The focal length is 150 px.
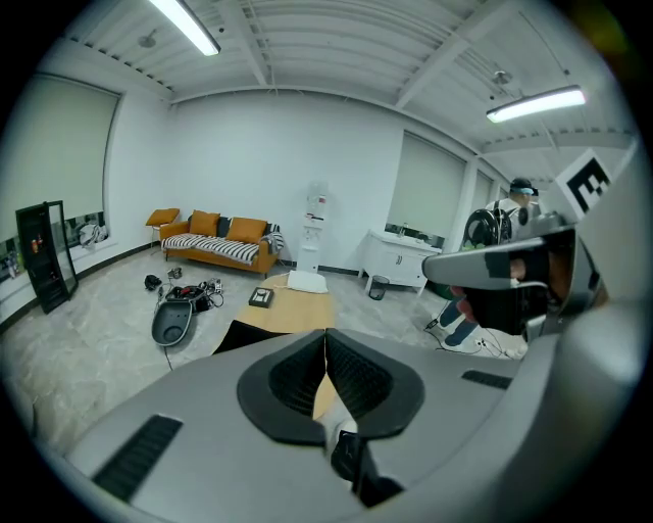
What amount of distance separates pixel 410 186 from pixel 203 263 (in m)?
3.396

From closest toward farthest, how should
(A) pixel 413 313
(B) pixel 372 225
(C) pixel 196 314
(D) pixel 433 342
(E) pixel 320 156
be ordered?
(C) pixel 196 314 < (D) pixel 433 342 < (A) pixel 413 313 < (E) pixel 320 156 < (B) pixel 372 225

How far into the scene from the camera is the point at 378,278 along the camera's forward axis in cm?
191.4

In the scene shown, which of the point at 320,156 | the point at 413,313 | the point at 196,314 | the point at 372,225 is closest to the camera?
the point at 196,314

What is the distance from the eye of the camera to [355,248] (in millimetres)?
2341

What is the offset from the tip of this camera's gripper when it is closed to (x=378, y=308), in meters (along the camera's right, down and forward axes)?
(0.611, 0.556, 1.597)

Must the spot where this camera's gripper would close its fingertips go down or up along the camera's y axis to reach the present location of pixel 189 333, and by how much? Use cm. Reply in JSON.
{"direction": "down", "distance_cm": 53.5}

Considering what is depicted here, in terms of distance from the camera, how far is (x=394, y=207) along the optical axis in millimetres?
2299

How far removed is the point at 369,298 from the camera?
6.177 feet

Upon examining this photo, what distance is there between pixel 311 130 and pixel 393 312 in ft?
8.615

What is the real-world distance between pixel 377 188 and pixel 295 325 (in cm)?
212.1

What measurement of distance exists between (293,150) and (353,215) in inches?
49.46

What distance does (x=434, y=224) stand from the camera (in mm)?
2443

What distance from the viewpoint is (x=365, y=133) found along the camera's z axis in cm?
182.9

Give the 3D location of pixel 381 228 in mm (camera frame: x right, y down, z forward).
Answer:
(855, -445, 2266)

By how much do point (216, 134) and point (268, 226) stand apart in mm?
1686

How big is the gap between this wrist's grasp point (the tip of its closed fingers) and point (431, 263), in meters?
0.098

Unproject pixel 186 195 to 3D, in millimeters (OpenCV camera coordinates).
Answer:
(-2229, -989, 1870)

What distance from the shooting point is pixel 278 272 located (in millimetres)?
2131

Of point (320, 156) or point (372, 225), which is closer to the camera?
point (320, 156)

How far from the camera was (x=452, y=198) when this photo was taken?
2.301 m

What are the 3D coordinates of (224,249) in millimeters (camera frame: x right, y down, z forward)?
(-1179, -88, 1625)

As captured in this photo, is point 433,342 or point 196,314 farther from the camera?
point 433,342

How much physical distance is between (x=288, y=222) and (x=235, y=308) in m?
1.367

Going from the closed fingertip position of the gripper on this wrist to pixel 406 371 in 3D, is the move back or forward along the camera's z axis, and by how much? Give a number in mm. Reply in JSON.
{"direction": "back", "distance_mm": 54}

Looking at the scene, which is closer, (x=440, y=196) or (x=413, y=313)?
(x=413, y=313)

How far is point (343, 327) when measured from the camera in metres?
1.343
